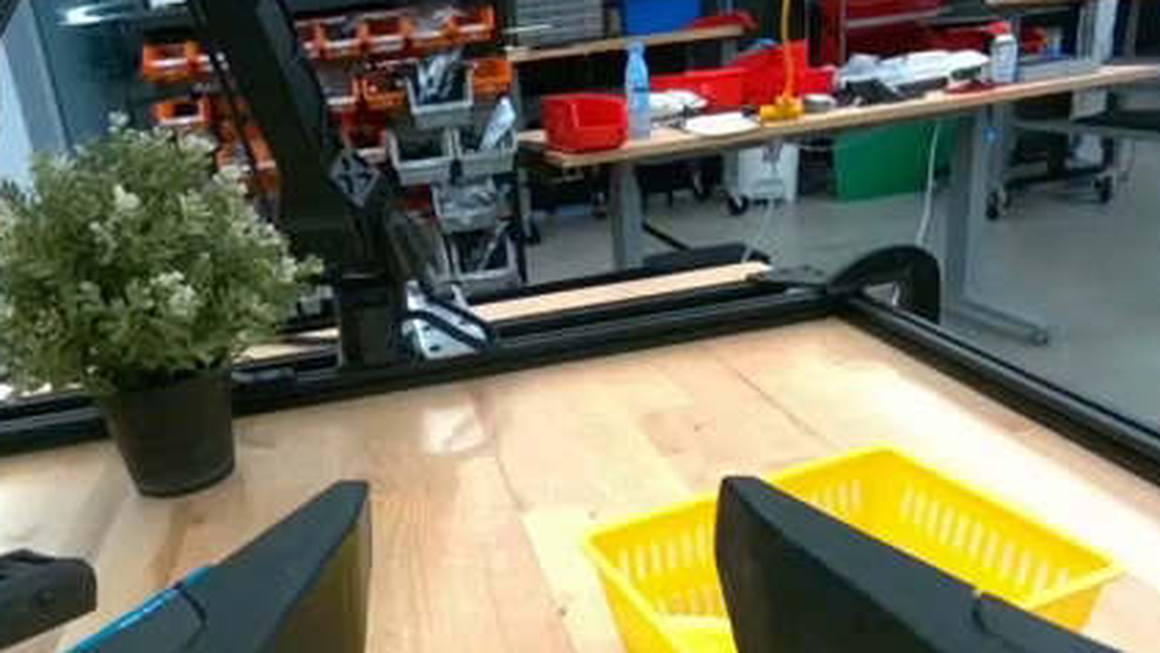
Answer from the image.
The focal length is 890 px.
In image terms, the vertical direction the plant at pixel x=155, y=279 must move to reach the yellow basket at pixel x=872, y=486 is down.
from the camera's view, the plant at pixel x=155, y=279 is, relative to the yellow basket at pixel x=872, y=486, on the left.
